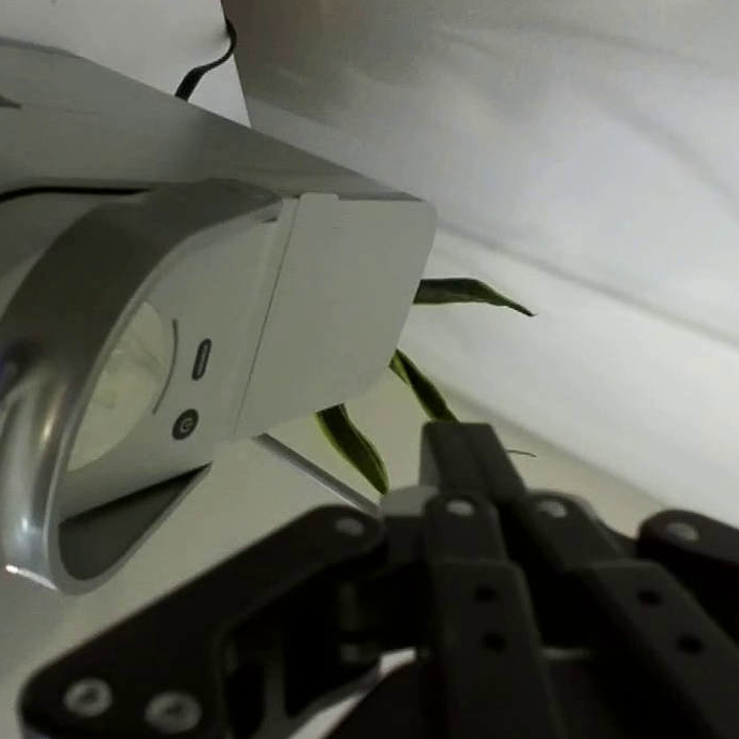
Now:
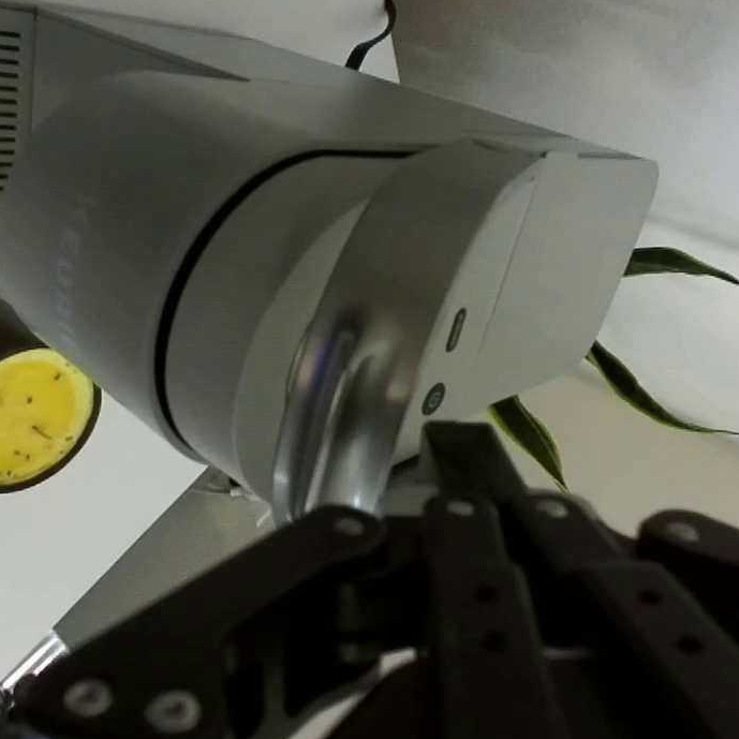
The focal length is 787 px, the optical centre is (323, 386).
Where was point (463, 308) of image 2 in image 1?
[207, 339]
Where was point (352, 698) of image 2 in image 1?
on the gripper
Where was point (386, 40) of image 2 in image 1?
[227, 64]
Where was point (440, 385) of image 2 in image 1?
[191, 411]
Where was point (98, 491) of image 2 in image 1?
out of view
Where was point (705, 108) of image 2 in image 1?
[536, 147]
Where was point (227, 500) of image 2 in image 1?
hidden
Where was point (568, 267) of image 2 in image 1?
[342, 298]
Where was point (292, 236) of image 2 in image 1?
out of view
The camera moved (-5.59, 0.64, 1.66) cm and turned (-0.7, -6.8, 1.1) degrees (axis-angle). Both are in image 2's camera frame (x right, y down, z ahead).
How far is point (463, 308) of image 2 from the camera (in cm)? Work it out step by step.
In image 1: (207, 339)
Lens distortion: small
Without the rotation = (207, 339) rotated by (0.7, 6.8, -1.1) degrees = (300, 331)
Disparity in x = 300 − 463 = -163 px
Pixels from centre = 300 − 323 = -23 px
Depth = (focal length × move right − pixels from centre × move ahead) ÷ disparity = (787 × (-5.59) − (-23) × 1.66) ÷ (-163) = (-4399.33 − (-38.18)) ÷ (-163) = -4361.15 ÷ (-163) = 26.8 cm
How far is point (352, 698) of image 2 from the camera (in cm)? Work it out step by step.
In image 1: it moves with the camera, so can't triangulate
Depth by eye ≈ 11.7 cm
